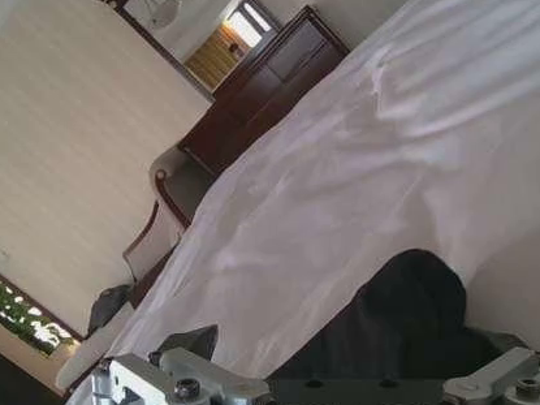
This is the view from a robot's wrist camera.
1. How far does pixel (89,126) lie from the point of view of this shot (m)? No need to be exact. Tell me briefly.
Approximately 3.8 meters.
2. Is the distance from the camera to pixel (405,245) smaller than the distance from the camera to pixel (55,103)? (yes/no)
Yes
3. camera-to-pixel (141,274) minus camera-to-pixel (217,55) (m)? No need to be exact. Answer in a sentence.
The gap is 0.5 meters.
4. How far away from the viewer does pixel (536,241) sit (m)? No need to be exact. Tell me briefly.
Close to 0.2 meters.
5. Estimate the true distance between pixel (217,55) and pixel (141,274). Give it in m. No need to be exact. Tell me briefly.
1.7 meters
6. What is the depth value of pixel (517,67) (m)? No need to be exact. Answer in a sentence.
I'd say 0.4 meters.
